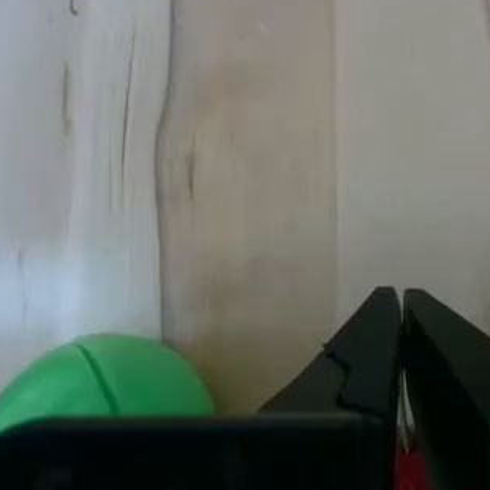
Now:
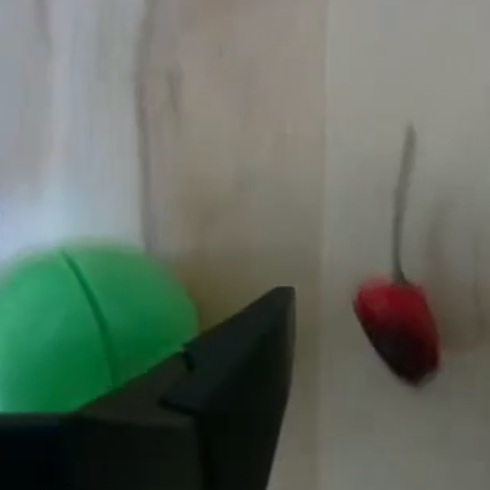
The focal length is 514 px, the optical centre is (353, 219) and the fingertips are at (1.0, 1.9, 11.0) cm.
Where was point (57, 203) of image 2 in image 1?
[76, 284]
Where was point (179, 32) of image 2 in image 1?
[195, 114]
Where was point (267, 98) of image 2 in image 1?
[279, 179]
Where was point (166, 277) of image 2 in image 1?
[182, 363]
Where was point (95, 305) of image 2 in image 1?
[111, 398]
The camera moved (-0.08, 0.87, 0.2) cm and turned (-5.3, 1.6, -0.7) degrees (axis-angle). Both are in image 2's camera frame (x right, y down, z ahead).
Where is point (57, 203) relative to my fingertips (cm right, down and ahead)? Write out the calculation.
Same point in image 1: (76, 284)
Lens distortion: small
Corrected for the turn = (76, 284) rotated by (5.3, -1.6, 0.7) degrees = (59, 233)
Disparity in y = 233 − 203 = 30 px
Pixels from centre = 233 − 219 = 14 px
Depth = (focal length × move down − pixels from centre × move ahead) ÷ disparity = (514 × 0.87 − 14 × 0.2) ÷ 30 = (447.18 − 2.8) ÷ 30 = 444.38 ÷ 30 = 14.8 cm
Right of the camera = (x − centre x) × depth ÷ focal length = (57 − 353) × 14.8 ÷ 514 = -8.5 cm
Down from the camera = (y − centre y) × depth ÷ focal length = (203 − 219) × 14.8 ÷ 514 = -0.5 cm
From the fingertips = (right, down, depth) − fingertips = (-8.5, -0.5, 14.8) − (1.0, 1.9, 11.0) = (-9.5, -2.4, 3.8) cm
If I closed now, would that point be between the fingertips? no
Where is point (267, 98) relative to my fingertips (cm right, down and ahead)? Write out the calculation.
Same point in image 1: (279, 179)
Lens distortion: small
Corrected for the turn = (279, 179) rotated by (5.3, -1.6, 0.7) degrees = (264, 129)
Disparity in y = 129 − 98 = 31 px
Pixels from centre = 129 − 219 = -90 px
Depth = (focal length × move down − pixels from centre × move ahead) ÷ disparity = (514 × 0.87 − (-90) × 0.2) ÷ 31 = (447.18 − (-18)) ÷ 31 = 465.18 ÷ 31 = 15.0 cm
Right of the camera = (x − centre x) × depth ÷ focal length = (267 − 353) × 15.0 ÷ 514 = -2.5 cm
Down from the camera = (y − centre y) × depth ÷ focal length = (98 − 219) × 15.0 ÷ 514 = -3.5 cm
From the fingertips = (right, down, depth) − fingertips = (-2.5, -3.5, 15.0) − (1.0, 1.9, 11.0) = (-3.5, -5.4, 4.0) cm
If I closed now, would that point be between the fingertips? no
